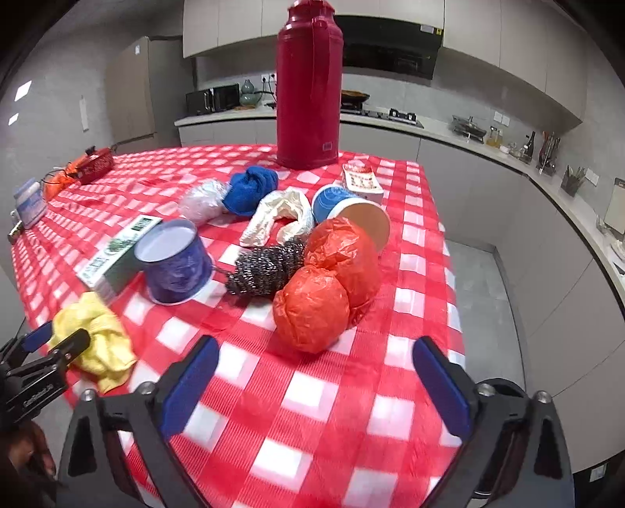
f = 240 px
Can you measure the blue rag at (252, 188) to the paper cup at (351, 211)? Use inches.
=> 6.1
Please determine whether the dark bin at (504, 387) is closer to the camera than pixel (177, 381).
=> No
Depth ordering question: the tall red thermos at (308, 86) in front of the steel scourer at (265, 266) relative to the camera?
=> No
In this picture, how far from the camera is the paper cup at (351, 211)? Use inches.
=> 8.5
